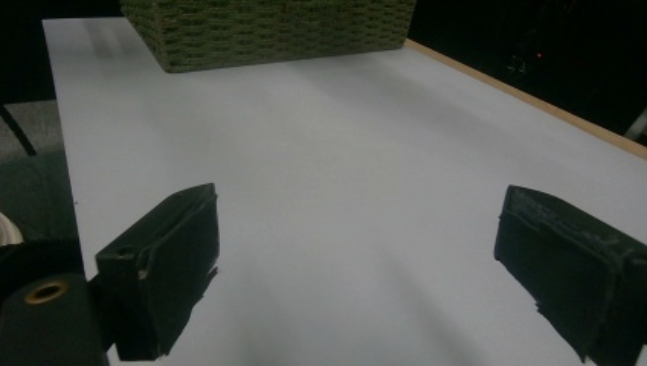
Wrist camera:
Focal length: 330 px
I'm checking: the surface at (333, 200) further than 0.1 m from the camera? yes
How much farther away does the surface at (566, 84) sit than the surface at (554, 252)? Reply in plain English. Depth difference is 1.470 m.
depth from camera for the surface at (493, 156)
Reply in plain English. Its depth is about 0.318 m.
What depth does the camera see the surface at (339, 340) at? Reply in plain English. Roughly 0.165 m.
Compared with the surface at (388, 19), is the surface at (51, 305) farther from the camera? no
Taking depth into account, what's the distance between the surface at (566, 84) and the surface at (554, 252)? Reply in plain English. The distance is about 1.891 m.
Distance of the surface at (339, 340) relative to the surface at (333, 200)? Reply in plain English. Best guess: 0.103 m.
